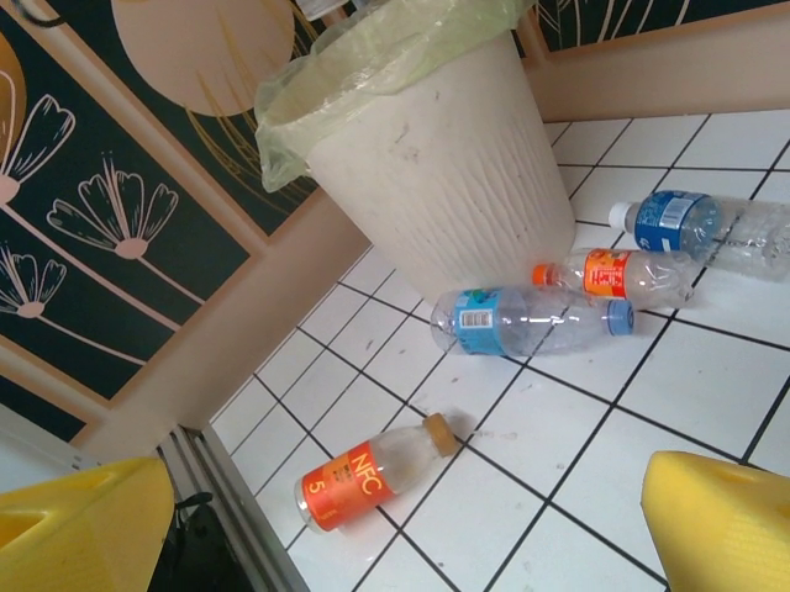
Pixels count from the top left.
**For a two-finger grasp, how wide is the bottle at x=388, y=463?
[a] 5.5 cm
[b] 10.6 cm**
a

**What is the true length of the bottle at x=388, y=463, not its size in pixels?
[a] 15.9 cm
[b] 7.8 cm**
a

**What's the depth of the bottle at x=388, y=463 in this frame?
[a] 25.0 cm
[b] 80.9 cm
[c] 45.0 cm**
c

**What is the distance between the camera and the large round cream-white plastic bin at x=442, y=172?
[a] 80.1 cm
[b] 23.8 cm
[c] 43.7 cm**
c

